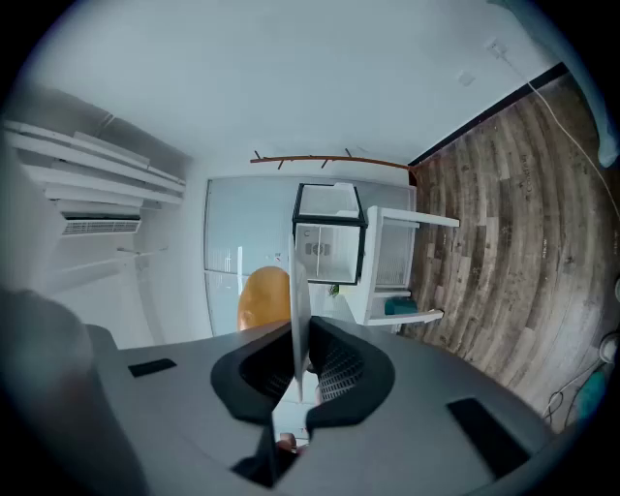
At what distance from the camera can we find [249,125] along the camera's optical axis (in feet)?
3.087

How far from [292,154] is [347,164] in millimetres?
594

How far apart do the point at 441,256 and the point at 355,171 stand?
113.0cm

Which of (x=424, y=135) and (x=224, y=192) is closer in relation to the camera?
(x=424, y=135)

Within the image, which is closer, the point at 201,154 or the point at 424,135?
the point at 424,135

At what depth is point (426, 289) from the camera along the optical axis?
1.131m

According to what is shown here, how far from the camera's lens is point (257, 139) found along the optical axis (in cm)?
114.8

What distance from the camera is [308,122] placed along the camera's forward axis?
93.1 cm

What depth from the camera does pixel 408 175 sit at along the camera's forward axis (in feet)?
4.412

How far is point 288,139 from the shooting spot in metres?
1.167

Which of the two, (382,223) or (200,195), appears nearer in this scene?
(382,223)

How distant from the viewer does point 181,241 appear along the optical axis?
4.781 ft

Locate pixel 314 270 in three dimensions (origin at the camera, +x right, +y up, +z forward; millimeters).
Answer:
(42, -200, 1129)

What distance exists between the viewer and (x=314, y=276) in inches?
39.58

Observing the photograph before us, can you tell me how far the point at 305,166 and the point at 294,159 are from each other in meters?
0.216

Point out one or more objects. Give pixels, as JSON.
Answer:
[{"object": "white plate", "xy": [301, 292]}]

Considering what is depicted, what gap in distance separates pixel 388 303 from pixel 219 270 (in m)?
1.869

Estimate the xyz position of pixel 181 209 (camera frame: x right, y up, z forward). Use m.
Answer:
(-1.546, 0.431, 1.422)
